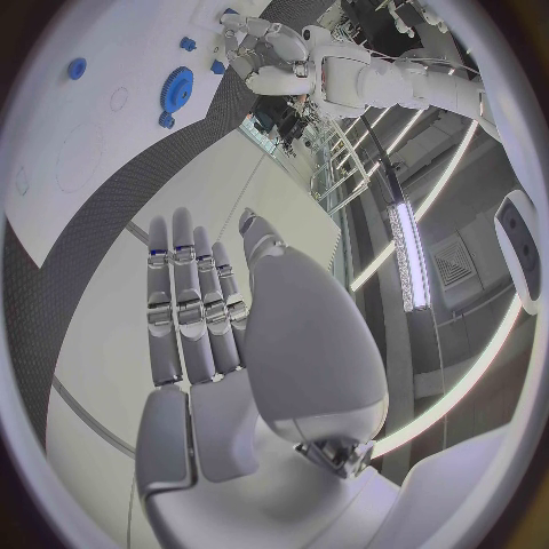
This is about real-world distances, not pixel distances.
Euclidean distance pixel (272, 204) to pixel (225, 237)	0.453 m
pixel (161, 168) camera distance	0.258 m
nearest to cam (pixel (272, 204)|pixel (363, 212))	pixel (272, 204)
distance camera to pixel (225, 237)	1.129 m
